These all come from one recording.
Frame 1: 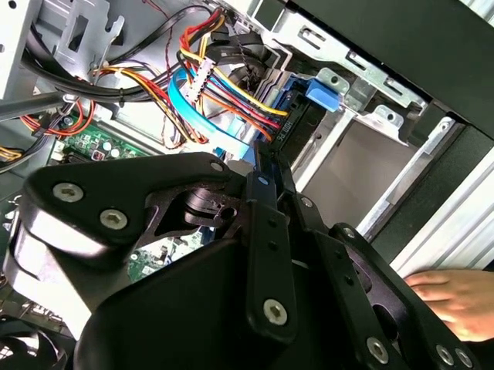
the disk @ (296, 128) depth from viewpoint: 16 cm.
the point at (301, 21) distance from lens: 13 cm.
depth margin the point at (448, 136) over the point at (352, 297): 7 cm.
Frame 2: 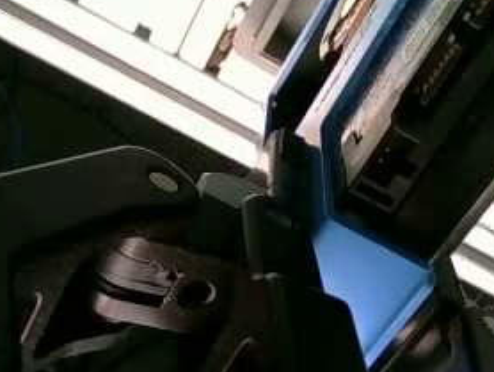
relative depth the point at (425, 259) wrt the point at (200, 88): -26 cm.
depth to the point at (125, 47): 38 cm.
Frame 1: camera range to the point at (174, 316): 6 cm.
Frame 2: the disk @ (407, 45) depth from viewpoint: 14 cm.
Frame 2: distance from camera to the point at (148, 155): 12 cm.
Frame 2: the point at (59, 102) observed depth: 130 cm.
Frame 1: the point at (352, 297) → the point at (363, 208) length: 14 cm.
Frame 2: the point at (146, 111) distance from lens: 40 cm.
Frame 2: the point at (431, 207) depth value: 13 cm.
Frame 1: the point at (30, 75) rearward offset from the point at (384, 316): 12 cm.
